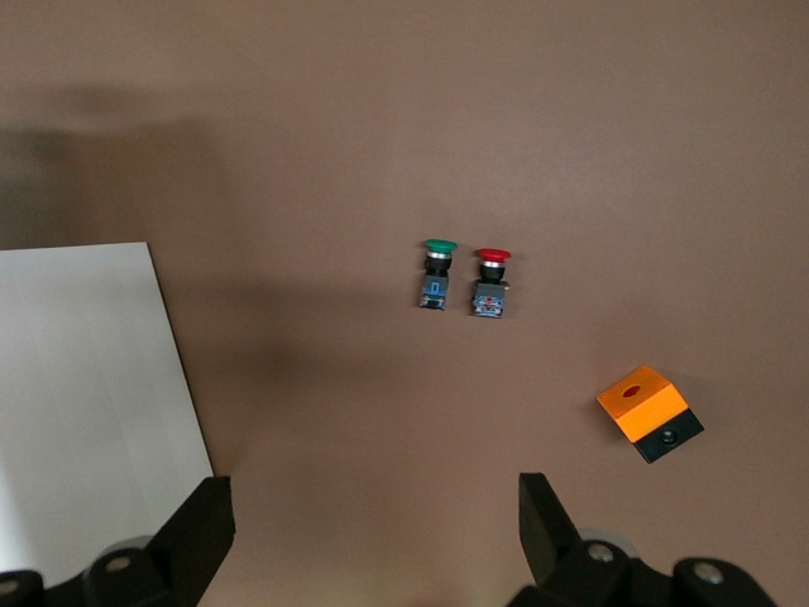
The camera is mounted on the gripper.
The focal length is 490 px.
### Width of the orange block greater than 1.2 in? Return a boolean.
True

### Distance, the red button at (x=496, y=256) to the orange block at (x=645, y=398) in inches?
About 8.9 in, straight-line.

### Report the depth value at the red button. Measure in inches.
Maybe 22.1 in.

